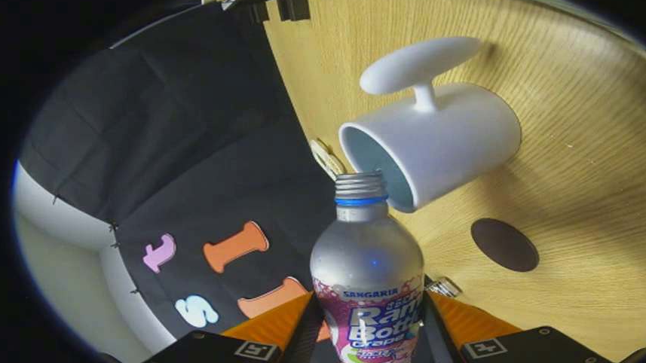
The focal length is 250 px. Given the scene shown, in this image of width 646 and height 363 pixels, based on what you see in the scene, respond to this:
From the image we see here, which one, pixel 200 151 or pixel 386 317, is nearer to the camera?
pixel 386 317

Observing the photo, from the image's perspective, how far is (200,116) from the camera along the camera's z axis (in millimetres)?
701

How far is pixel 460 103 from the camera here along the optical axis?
106 millimetres

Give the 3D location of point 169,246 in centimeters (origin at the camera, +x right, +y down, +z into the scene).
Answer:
(-64.9, 27.4, 84.3)

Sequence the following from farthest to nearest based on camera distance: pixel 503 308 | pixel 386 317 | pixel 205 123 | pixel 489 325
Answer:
pixel 205 123 → pixel 503 308 → pixel 386 317 → pixel 489 325

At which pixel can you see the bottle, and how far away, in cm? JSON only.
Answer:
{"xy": [368, 283], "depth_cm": 9.6}

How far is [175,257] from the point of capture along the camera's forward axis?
0.825 meters

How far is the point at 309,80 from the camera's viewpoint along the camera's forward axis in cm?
37.8

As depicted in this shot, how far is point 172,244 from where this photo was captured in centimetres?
84.4

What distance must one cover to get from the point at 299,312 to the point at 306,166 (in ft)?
2.625

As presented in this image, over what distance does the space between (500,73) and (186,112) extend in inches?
31.18

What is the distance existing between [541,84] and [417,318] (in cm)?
16.0

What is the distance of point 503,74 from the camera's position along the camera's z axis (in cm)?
9.6

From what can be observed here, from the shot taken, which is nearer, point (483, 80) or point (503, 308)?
point (483, 80)

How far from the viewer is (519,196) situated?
137mm

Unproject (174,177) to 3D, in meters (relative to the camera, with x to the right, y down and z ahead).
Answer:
(-0.622, -0.041, 0.897)

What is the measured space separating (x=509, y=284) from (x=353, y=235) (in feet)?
0.797

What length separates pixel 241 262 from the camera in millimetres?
790

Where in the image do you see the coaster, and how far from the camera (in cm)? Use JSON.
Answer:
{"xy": [504, 244], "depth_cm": 18.1}
